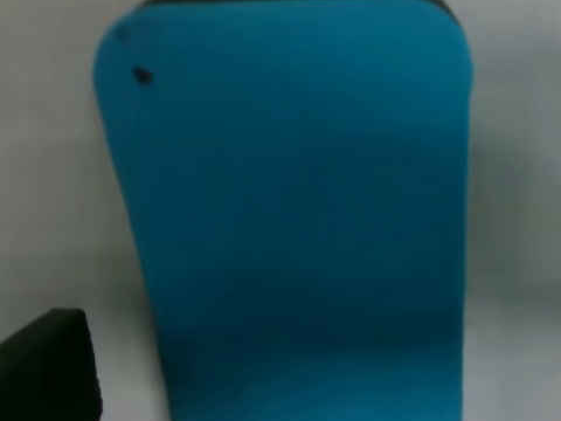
| the eraser near <291, 242> left/right of gripper | Left |
| the eraser near <291, 242> depth (from camera) | 11 cm |
